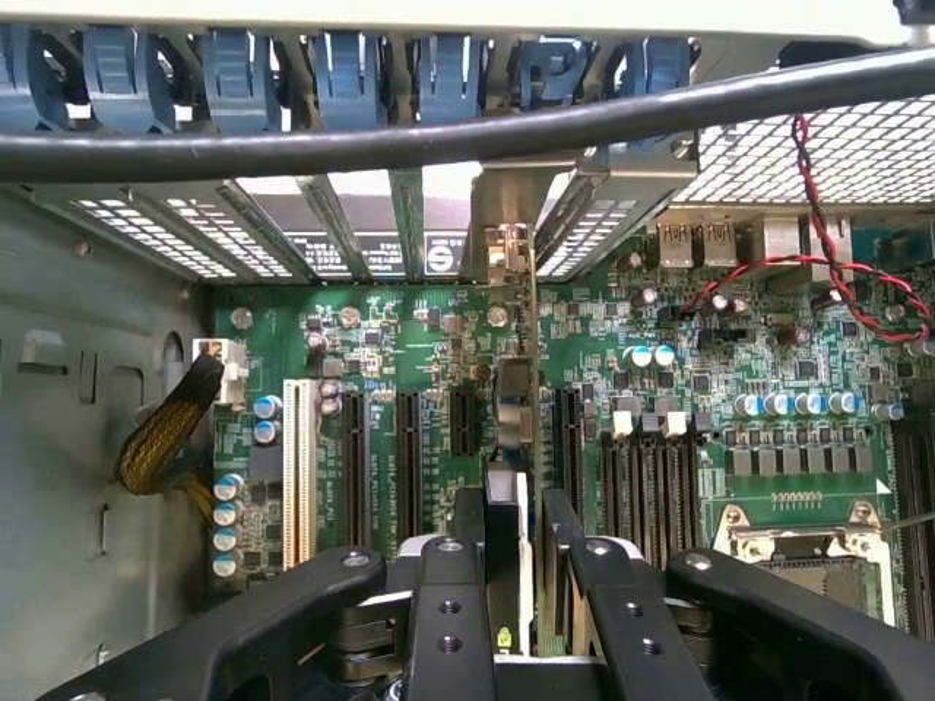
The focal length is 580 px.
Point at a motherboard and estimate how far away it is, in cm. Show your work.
Location: (725, 424)
Edges: (245, 397), (893, 430)
Apparent size = √((893 − 245)² + (430 − 397)²) = 649 px
True size ≈ 26.4 cm
Depth = focal length × true size / apparent size = 580 × 26.4 / 649 = 23.6 cm
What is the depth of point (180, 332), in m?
0.21
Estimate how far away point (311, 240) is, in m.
0.17
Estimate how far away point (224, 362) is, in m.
0.20
